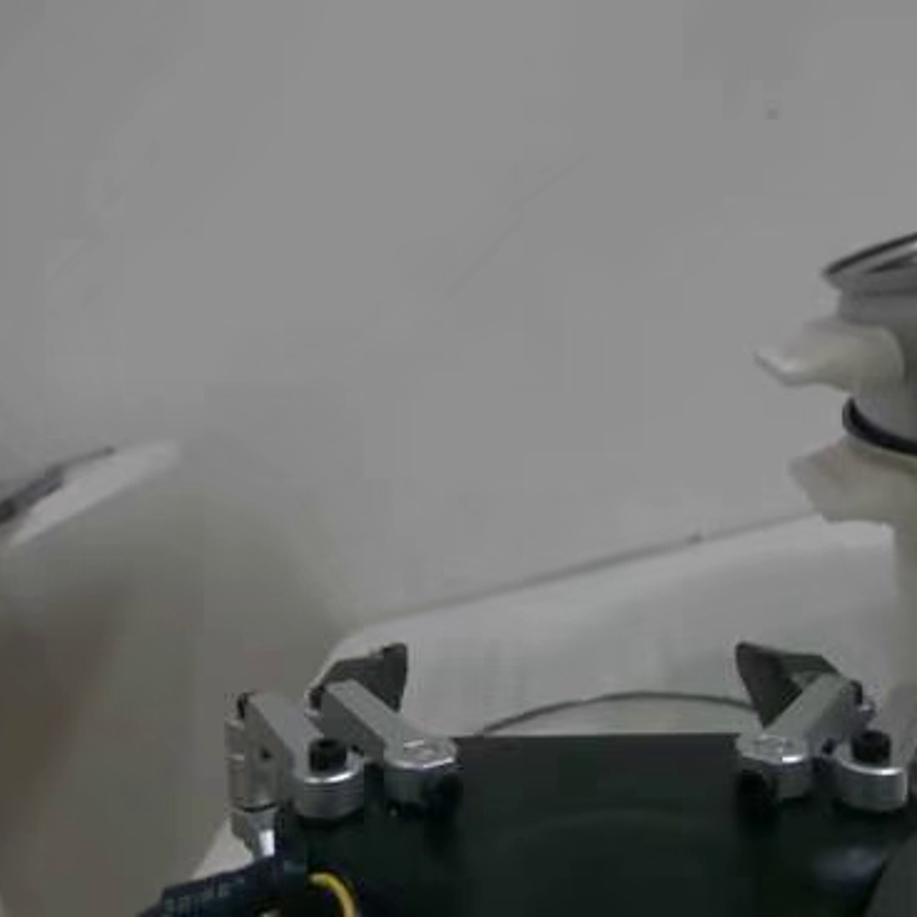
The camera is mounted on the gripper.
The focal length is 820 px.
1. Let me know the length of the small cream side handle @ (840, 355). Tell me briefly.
The overall length of the small cream side handle @ (840, 355) works out to 5cm.
